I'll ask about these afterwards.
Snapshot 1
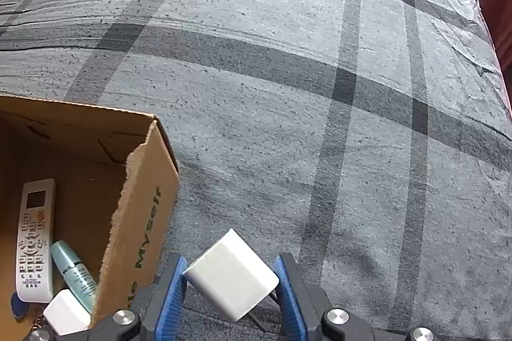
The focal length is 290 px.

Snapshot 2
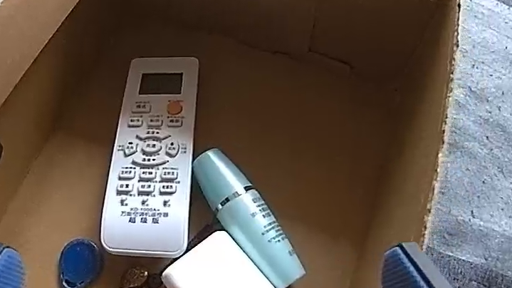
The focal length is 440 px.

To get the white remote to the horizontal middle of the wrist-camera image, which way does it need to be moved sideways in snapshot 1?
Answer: Right
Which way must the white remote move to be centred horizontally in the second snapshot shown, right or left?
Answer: Right
